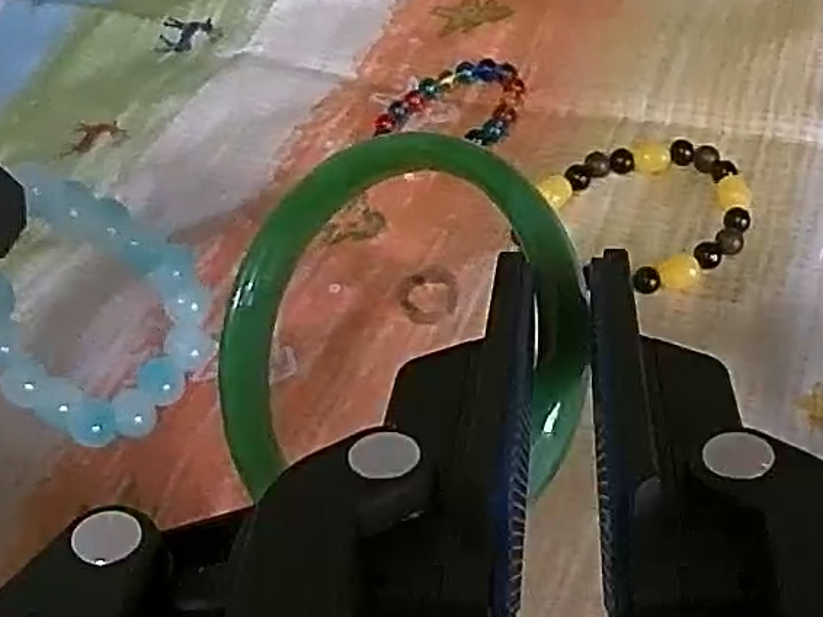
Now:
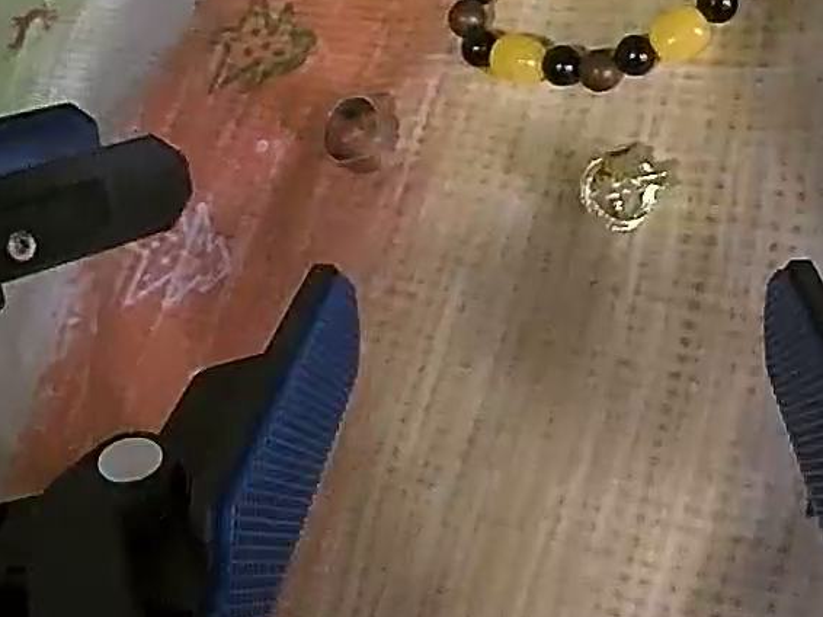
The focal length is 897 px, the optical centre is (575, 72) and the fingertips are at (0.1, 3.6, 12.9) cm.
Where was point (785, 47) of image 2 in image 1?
[750, 293]
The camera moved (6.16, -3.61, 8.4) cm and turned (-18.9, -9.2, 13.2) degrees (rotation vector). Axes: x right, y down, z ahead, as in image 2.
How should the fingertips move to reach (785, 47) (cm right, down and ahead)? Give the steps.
In image 1: (750, 293)
Lens distortion: small
Corrected for the turn = (750, 293) rotated by (18.9, 9.2, -13.2) degrees = (914, -66)
Shift in x = 914 − 785 = 129 px
Pixels from centre = 914 − 575 = 339 px
Depth = (focal length × move right − pixels from centre × move ahead) ÷ shift = (897 × 6.16 − 339 × 8.4) ÷ 129 = (5525.52 − 2847.6) ÷ 129 = 2677.92 ÷ 129 = 20.8 cm
Right of the camera = (x − centre x) × depth ÷ focal length = (785 − 575) × 20.8 ÷ 897 = 4.9 cm
Down from the camera = (y − centre y) × depth ÷ focal length = (47 − 72) × 20.8 ÷ 897 = -0.6 cm
From the fingertips = (right, down, depth) − fingertips = (4.9, -0.6, 20.8) − (0.1, 3.6, 12.9) = (4.8, -4.2, 7.9) cm
Between the fingers? no
